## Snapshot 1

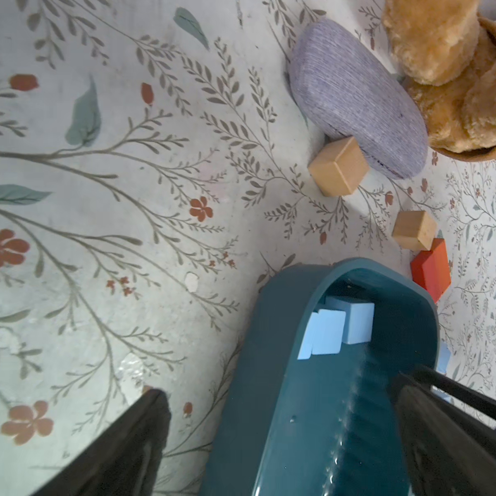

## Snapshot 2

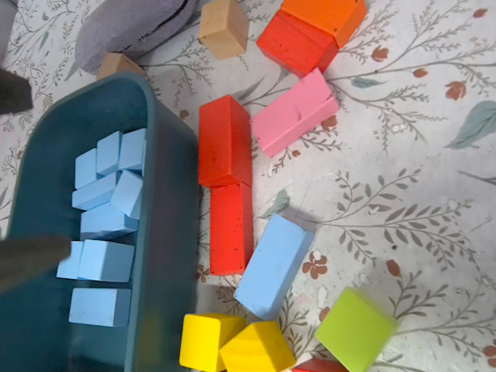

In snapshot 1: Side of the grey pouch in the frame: right.
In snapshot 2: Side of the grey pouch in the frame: left.
